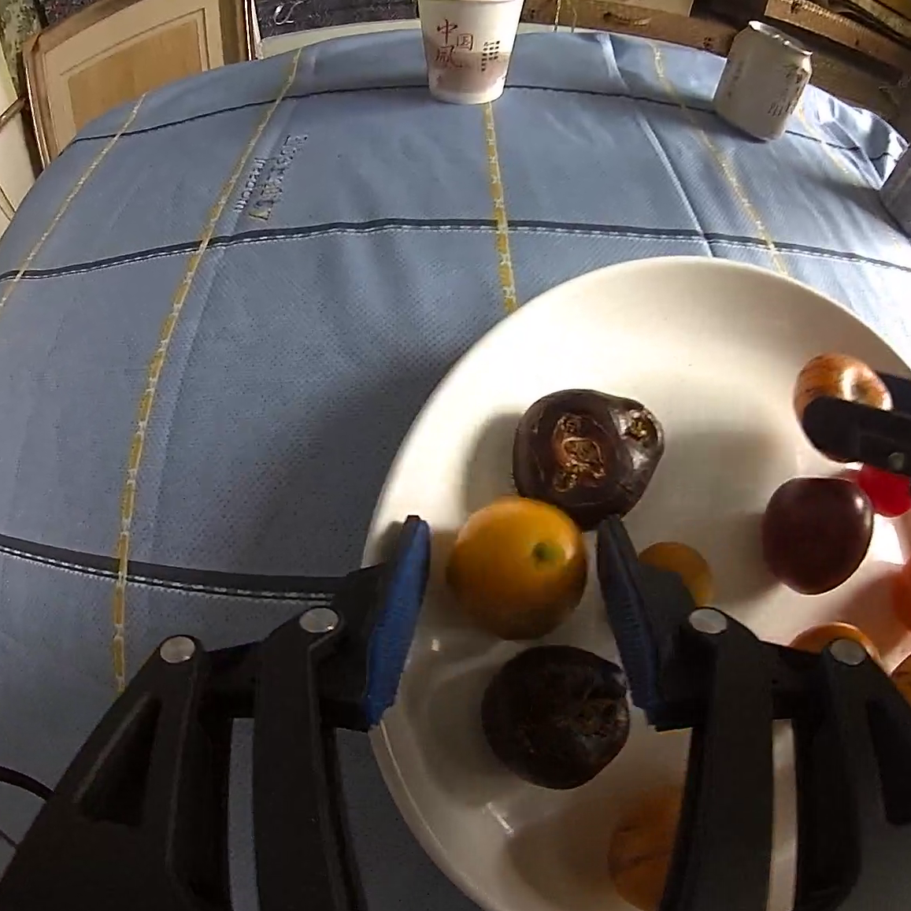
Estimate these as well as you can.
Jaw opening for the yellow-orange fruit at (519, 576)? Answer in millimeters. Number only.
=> 34
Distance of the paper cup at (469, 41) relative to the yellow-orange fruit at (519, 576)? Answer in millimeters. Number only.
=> 296
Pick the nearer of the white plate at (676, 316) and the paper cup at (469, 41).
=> white plate
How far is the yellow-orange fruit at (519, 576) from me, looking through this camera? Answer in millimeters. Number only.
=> 105
